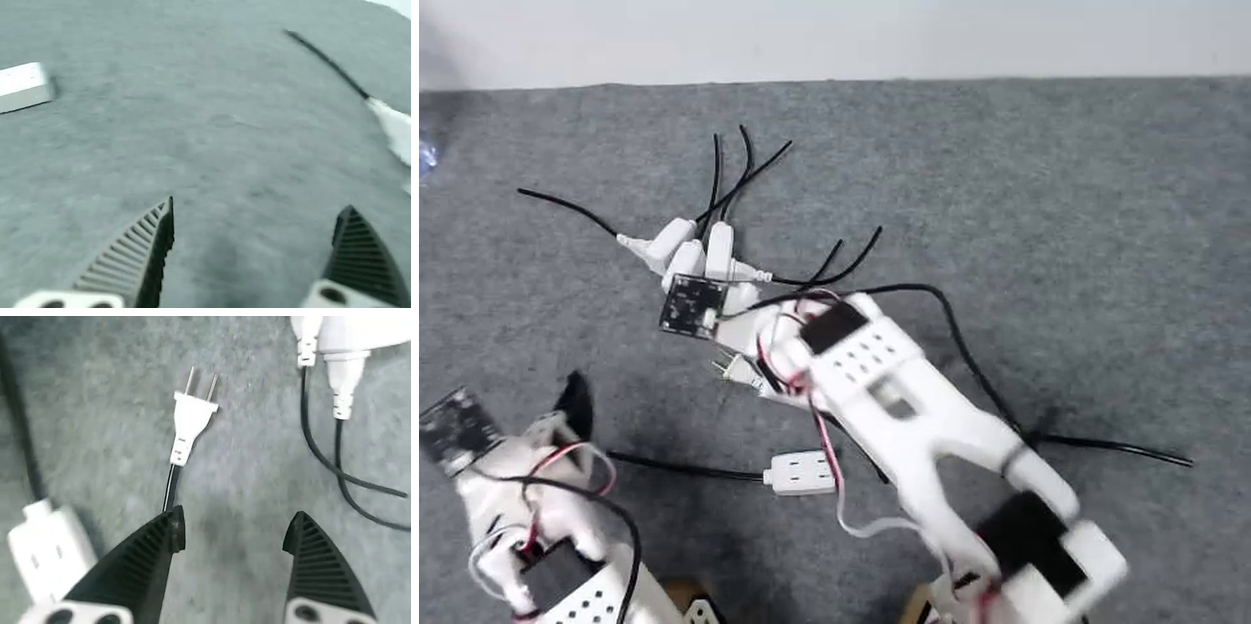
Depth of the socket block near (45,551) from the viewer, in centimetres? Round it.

15 cm.

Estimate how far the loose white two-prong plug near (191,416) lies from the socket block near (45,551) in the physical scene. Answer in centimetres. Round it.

11 cm.

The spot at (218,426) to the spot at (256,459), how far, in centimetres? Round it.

3 cm.

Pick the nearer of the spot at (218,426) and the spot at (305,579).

The spot at (305,579).

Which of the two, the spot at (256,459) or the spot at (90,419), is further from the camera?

The spot at (256,459).

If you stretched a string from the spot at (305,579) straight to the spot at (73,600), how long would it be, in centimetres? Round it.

7 cm.

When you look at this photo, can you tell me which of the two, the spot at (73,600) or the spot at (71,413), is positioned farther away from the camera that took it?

The spot at (71,413).

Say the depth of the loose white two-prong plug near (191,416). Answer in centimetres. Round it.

17 cm.

